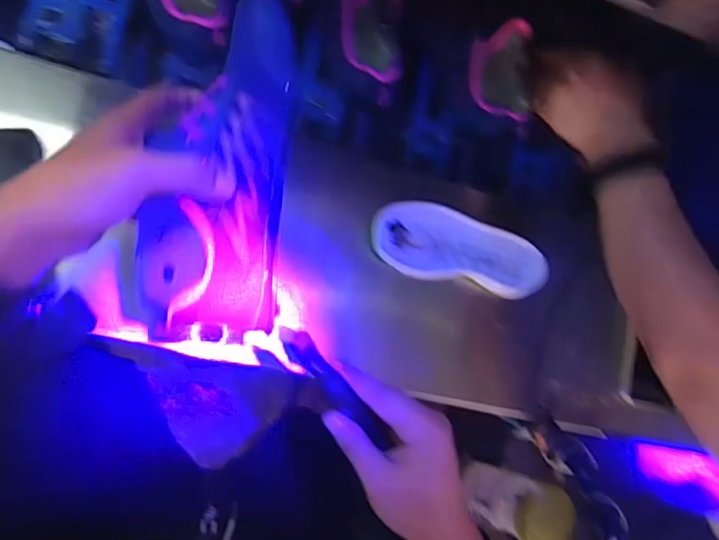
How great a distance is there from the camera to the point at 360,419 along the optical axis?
0.389m

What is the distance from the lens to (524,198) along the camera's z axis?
2.338 feet

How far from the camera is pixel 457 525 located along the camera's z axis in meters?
0.390

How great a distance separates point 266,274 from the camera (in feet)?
1.083

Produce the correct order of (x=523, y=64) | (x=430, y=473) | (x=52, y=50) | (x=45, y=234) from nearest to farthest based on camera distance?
(x=45, y=234), (x=430, y=473), (x=52, y=50), (x=523, y=64)

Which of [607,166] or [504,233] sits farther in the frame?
[504,233]

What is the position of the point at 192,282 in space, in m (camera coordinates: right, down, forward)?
(-0.105, 0.008, 0.321)

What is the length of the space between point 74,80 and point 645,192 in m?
0.568

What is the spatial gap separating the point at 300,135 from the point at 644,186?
35.1 centimetres

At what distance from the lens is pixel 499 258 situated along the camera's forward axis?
62.0cm

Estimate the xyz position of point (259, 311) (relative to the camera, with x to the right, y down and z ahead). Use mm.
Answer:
(-64, 27, 328)

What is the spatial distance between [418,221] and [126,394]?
0.440m

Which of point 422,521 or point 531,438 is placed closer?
point 422,521

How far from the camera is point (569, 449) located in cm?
58.2

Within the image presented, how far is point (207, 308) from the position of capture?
323 mm

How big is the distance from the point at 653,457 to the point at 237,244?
91.0 centimetres

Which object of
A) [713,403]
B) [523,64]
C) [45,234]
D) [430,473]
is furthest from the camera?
[523,64]

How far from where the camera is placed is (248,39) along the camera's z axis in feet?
1.144

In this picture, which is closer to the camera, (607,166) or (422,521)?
(422,521)

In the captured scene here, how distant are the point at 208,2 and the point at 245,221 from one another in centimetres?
28.3

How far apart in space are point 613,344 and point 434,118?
344mm

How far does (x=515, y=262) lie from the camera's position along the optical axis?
24.58 inches

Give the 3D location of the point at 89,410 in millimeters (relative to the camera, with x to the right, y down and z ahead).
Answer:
(-349, 181, 644)
